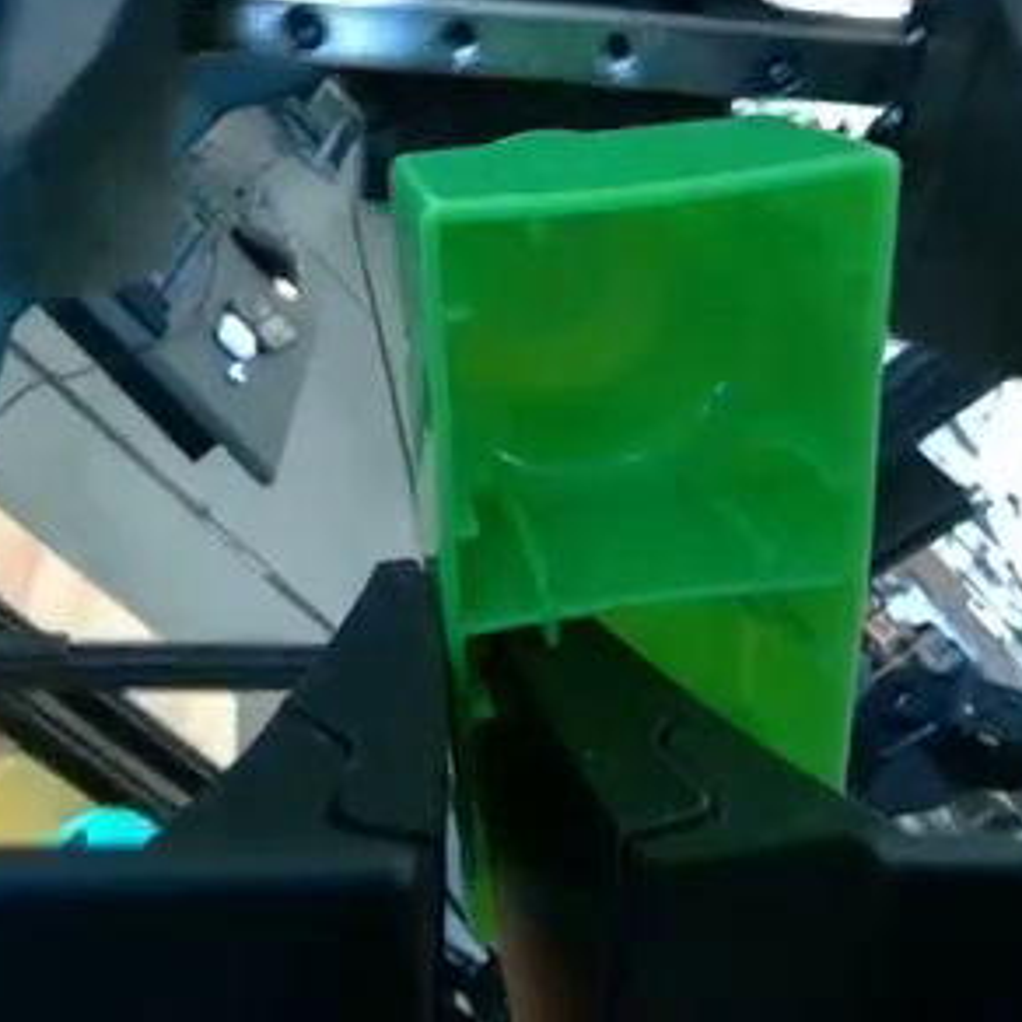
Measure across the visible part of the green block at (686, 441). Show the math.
True size ≈ 3.5 cm
Opposite edges: (423, 422), (873, 456)
Size in the image = √((873 − 423)² + (456 − 422)²) = 451 px
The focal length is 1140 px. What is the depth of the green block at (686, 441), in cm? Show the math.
Depth = focal length × true size ÷ size in the image = 1140 × 3.5 ÷ 451 = 8.8 cm
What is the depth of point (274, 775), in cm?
6.5
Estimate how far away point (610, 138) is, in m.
0.10
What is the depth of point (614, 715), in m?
0.07
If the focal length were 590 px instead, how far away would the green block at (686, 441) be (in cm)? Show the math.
Depth = focal length × true size ÷ size in the image = 590 × 3.5 ÷ 451 = 4.6 cm
